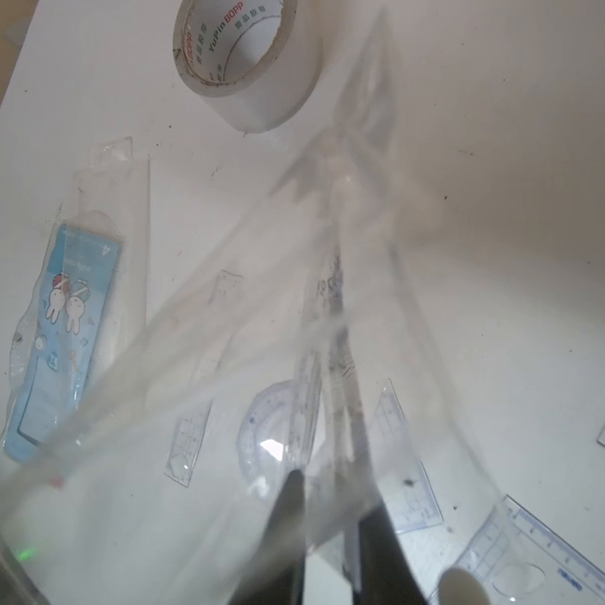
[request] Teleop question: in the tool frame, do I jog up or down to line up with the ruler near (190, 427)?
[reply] down
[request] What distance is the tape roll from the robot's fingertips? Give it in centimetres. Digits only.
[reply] 30.3
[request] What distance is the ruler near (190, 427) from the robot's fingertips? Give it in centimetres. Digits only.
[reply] 20.7
